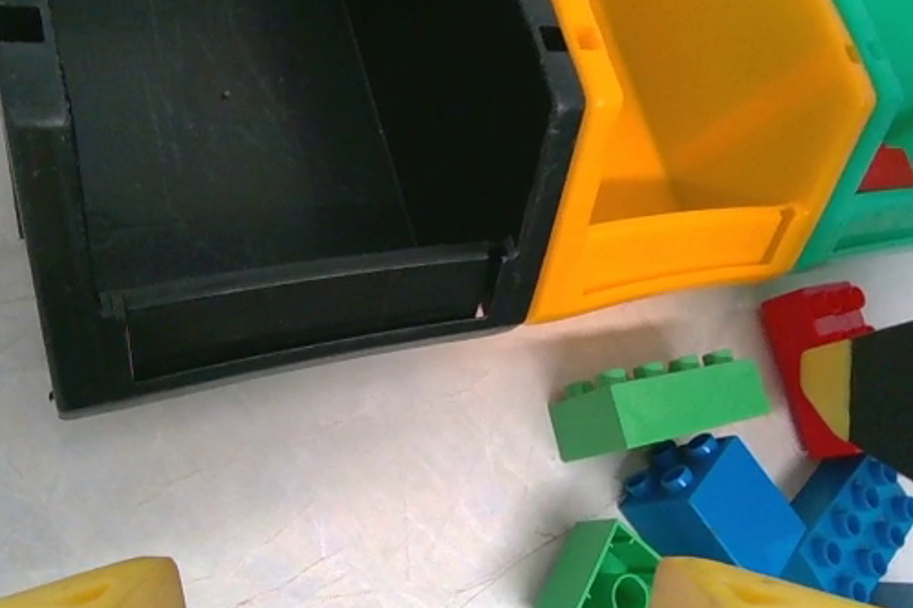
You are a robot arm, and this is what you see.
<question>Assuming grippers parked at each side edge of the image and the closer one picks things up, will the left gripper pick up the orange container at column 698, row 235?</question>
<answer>No</answer>
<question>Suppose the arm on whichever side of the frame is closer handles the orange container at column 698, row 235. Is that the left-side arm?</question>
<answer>No</answer>
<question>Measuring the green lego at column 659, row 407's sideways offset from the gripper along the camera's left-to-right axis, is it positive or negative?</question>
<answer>Positive</answer>
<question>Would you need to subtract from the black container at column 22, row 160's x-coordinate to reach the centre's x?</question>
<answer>No</answer>
